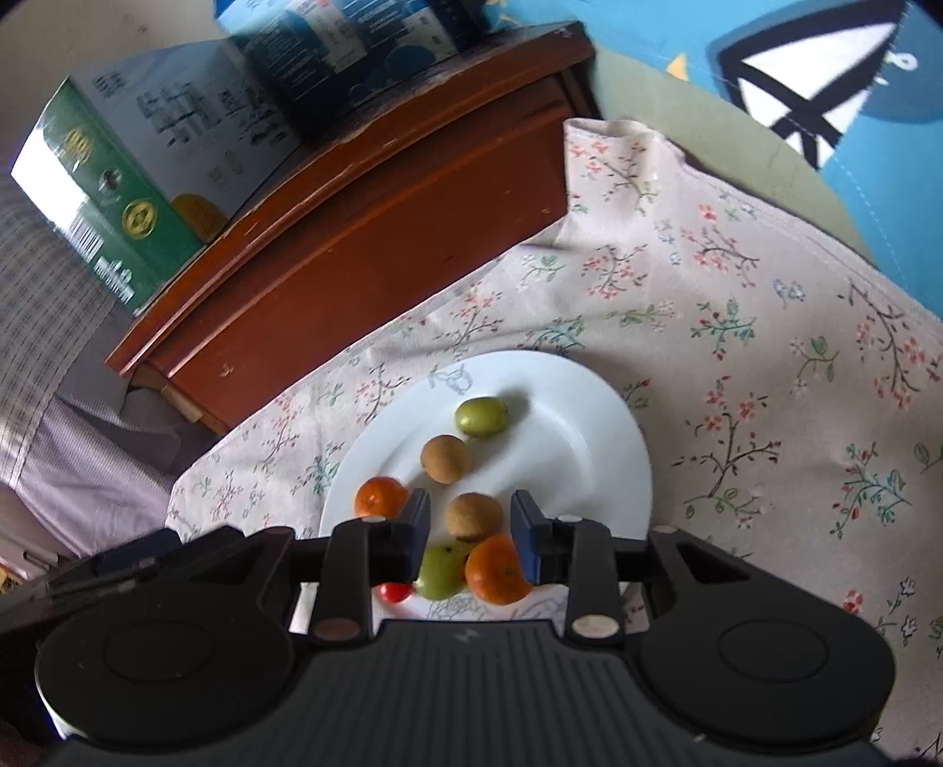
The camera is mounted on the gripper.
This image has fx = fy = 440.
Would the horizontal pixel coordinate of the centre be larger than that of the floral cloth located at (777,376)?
no

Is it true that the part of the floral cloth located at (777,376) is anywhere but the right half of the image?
no

